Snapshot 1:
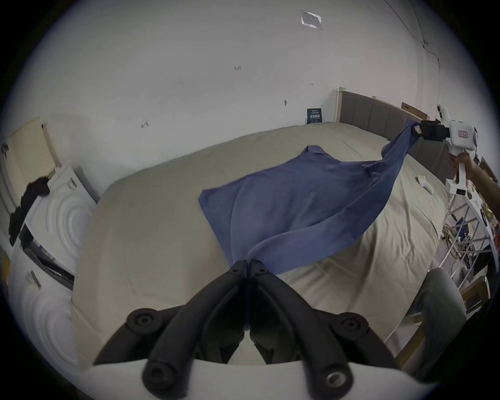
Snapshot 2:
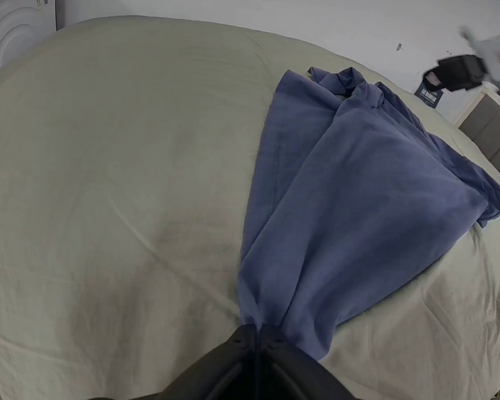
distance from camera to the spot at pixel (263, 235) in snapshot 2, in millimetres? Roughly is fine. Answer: ~146 mm
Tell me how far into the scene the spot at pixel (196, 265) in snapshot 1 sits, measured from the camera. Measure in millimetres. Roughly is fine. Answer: ~323 mm
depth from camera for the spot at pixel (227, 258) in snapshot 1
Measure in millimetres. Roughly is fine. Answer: ~333 mm
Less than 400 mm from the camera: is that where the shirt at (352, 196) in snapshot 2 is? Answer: Yes
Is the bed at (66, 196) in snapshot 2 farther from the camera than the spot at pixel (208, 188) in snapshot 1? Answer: No
